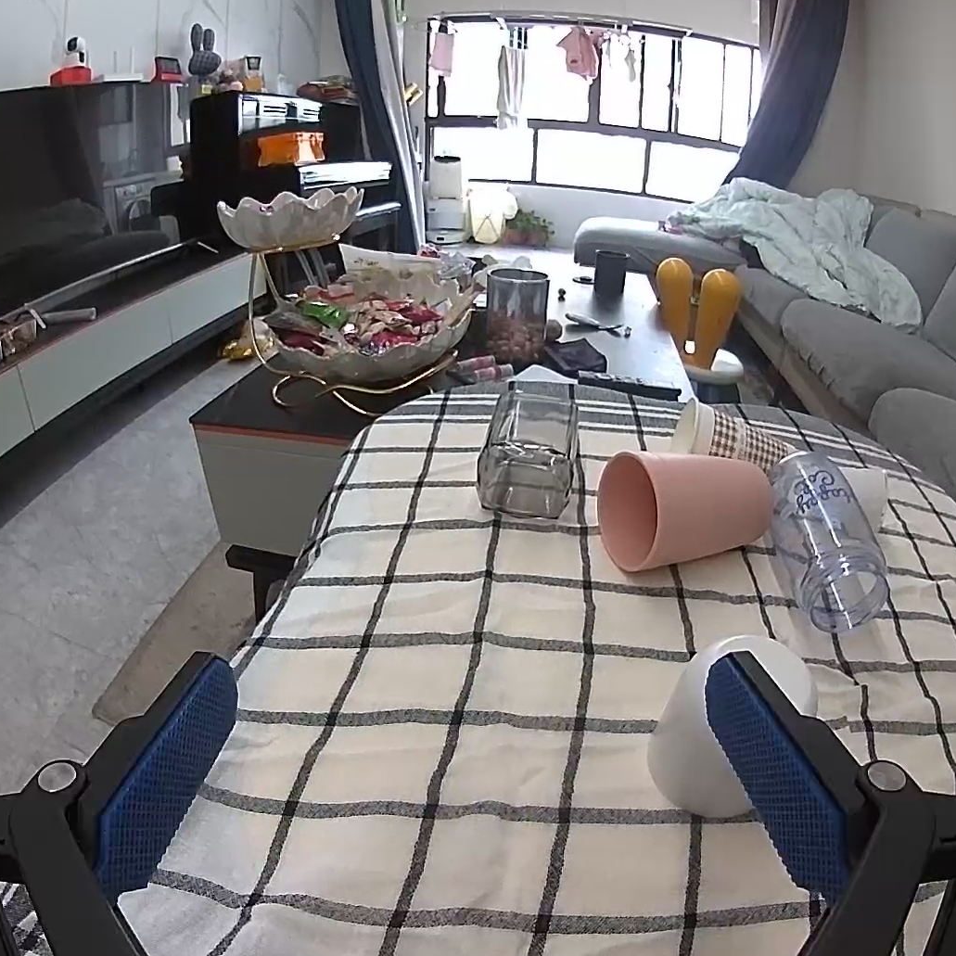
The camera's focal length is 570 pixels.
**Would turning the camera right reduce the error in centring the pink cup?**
yes

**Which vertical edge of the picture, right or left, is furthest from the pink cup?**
left

